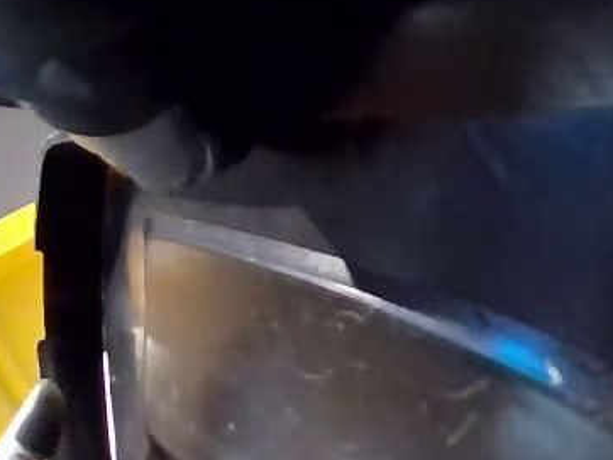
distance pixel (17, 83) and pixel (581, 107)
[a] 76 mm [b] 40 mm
[a]
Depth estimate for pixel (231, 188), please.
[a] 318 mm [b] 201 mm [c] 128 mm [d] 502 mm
[c]
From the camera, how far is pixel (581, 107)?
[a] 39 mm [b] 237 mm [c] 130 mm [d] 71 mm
[d]
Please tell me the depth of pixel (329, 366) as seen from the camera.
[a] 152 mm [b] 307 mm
[a]
